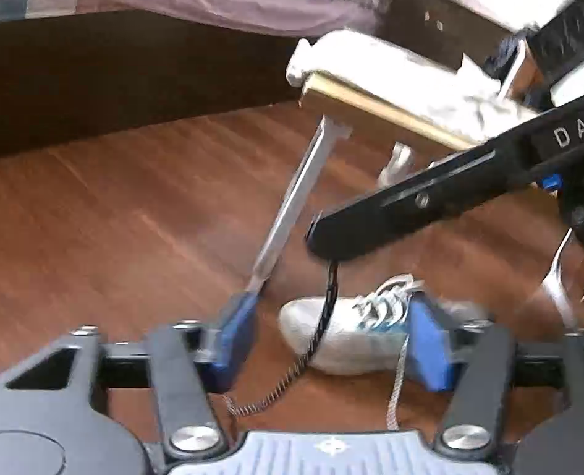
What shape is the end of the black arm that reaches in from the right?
Blunt, with rounded corners

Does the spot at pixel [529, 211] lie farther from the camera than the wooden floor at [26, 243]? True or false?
True.

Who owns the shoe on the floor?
The photo can't show who owns the shoe.

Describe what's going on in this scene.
A gripper is seen up close above a reddish-brown floor, with a light-colored shoe lying just beyond it. A black arm reaches in from the right with a dark cord hanging from its tip. Behind them is a low piece of furniture with pale legs and white fabric on top.

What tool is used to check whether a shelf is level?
A spirit level

